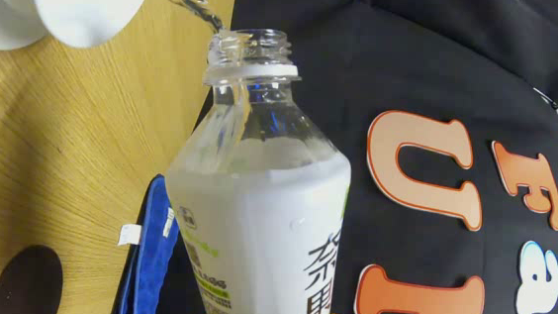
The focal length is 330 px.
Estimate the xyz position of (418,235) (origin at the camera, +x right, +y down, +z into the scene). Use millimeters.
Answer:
(276, 170, 572)

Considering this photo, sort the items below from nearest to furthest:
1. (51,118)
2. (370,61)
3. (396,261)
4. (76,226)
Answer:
(51,118), (76,226), (396,261), (370,61)

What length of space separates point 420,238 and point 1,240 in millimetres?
639

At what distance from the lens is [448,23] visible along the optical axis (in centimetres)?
82.0

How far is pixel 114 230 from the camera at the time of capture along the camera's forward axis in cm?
31.5

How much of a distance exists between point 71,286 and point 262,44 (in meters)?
0.280

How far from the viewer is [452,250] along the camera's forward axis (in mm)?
570

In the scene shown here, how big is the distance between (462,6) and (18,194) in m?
1.110

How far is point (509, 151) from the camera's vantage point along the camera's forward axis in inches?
28.70

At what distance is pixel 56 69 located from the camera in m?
0.152

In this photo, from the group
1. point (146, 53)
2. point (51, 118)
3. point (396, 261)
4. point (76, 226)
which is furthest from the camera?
point (396, 261)

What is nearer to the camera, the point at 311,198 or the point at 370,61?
the point at 311,198

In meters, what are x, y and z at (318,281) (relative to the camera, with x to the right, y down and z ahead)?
(0.013, 0.045, 0.095)

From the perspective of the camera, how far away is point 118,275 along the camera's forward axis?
35.0 cm

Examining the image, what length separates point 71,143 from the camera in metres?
0.194

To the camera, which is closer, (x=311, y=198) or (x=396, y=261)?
(x=311, y=198)

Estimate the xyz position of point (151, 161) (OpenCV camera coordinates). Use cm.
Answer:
(-17.1, 0.6, 40.7)

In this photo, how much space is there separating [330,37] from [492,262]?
27.61 inches

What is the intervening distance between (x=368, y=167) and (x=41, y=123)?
54.7 cm

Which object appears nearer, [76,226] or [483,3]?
[76,226]

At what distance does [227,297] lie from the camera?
9.3 centimetres

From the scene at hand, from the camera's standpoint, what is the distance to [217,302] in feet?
0.318

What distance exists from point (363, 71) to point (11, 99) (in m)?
0.671
